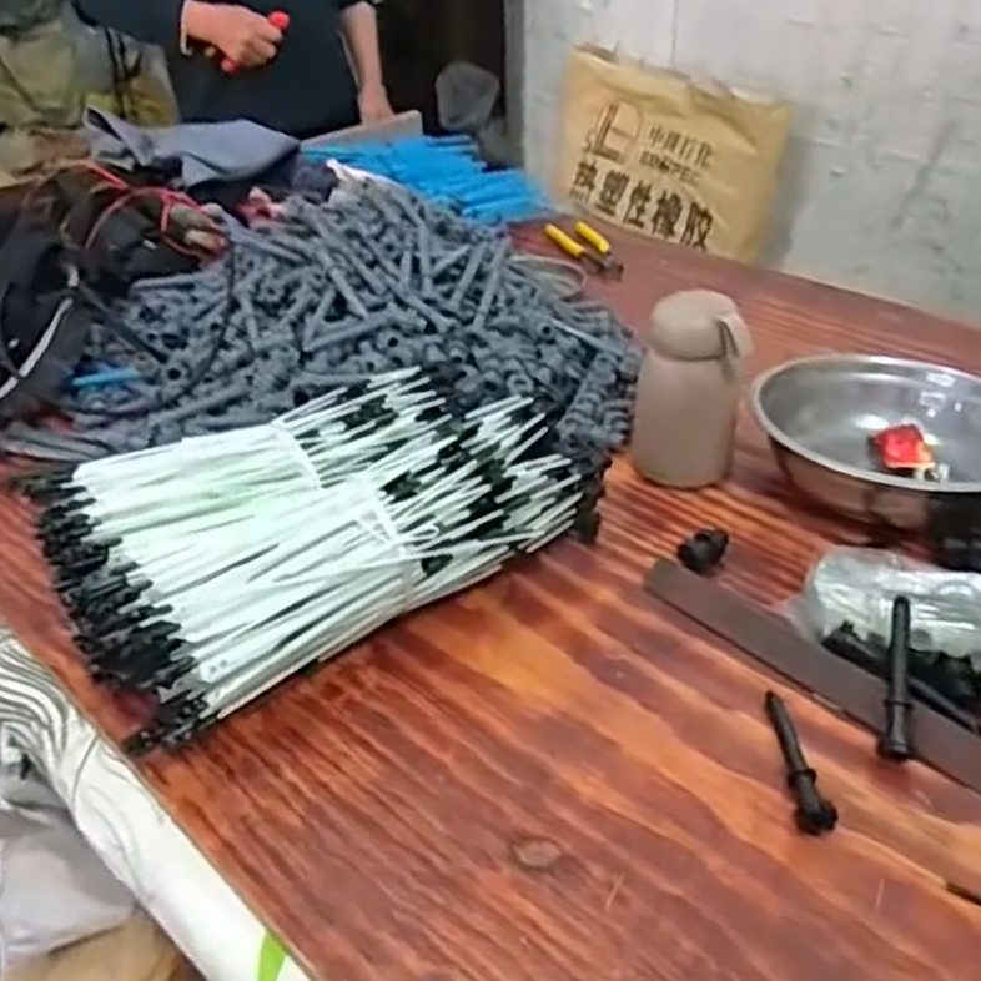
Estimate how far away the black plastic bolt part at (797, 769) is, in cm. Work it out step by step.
Edge pixels: (766, 693), (832, 830)
Physical span across the line of sight ~ 8.4 cm
Span in pixels = sqrt((832 - 766)**2 + (830 - 693)**2) = 152 px
Focal length ~ 940 px
Distance from the camera = focal length * physical span / span in pixels = 940 * 8.4 / 152 = 51.9 cm
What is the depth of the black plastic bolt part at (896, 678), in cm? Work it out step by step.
Edge pixels: (895, 597), (895, 761)
Physical span across the line of sight ~ 9.3 cm
Span in pixels = 761 - 597 = 164 px
Distance from the camera = focal length * physical span / span in pixels = 940 * 9.3 / 164 = 53.3 cm
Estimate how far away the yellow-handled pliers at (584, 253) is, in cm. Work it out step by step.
Edge pixels: (544, 225), (623, 269)
Physical span across the line of sight ~ 11.5 cm
Span in pixels = sqrt((623 - 544)**2 + (269 - 225)**2) = 90 px
Distance from the camera = focal length * physical span / span in pixels = 940 * 11.5 / 90 = 120.1 cm
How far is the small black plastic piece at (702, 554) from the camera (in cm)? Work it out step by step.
Edge pixels: (676, 550), (726, 550)
Physical span across the line of sight ~ 3.6 cm
Span in pixels = 726 - 676 = 50 px
Distance from the camera = focal length * physical span / span in pixels = 940 * 3.6 / 50 = 67.7 cm
